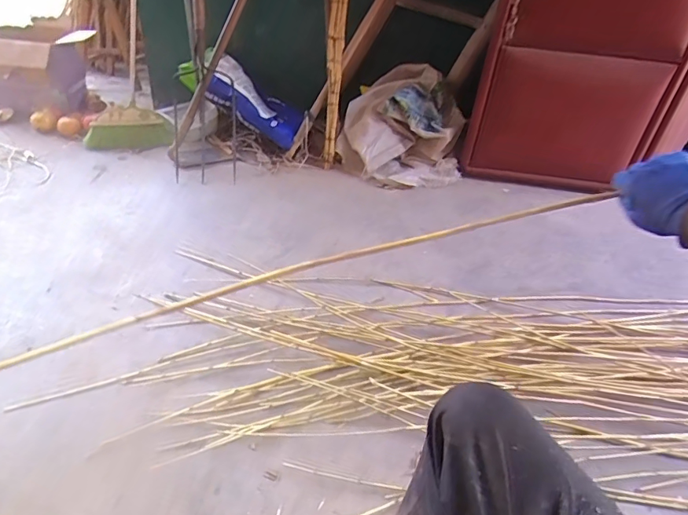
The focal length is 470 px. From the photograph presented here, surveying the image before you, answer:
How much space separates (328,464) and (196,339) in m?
0.47

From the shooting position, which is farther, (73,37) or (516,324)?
(73,37)

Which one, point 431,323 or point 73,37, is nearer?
point 431,323

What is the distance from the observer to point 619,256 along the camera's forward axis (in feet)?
4.95

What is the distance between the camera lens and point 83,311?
1.23 meters

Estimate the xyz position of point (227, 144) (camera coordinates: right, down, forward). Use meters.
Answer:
(-0.490, -0.475, 1.993)

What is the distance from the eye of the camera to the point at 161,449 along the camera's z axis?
0.95 m

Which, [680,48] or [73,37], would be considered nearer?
[680,48]

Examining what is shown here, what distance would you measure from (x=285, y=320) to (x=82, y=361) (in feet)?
1.56

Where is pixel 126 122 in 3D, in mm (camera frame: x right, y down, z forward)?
(-876, -543, 1904)

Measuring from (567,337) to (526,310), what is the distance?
5.08 inches

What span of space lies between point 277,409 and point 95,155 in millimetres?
1406

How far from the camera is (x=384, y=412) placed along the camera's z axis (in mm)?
1030

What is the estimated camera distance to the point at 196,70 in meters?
1.76

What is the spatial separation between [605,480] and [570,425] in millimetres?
117

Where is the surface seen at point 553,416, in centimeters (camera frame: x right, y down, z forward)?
(46.2, 35.1, 104.2)

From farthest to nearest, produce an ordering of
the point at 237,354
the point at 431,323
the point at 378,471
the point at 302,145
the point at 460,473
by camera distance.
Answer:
the point at 302,145 > the point at 431,323 > the point at 237,354 > the point at 378,471 > the point at 460,473

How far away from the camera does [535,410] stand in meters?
1.05

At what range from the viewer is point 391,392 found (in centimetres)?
106.6

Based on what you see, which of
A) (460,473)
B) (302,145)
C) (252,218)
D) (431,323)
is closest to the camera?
(460,473)

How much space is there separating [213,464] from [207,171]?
1155 millimetres

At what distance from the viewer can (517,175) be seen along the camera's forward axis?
1832mm

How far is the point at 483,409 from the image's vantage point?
1.770ft
